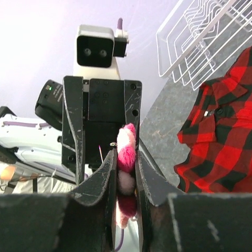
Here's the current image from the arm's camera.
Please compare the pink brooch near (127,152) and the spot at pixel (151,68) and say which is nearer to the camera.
the pink brooch near (127,152)
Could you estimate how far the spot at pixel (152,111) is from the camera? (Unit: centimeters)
71.0 centimetres
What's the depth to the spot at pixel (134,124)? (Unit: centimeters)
21.7 centimetres
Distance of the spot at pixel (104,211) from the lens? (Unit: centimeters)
6.0 centimetres
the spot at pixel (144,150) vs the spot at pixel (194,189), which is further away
the spot at pixel (144,150)
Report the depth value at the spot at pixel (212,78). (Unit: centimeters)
48.7 centimetres
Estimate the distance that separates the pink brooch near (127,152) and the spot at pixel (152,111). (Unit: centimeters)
59.6 centimetres
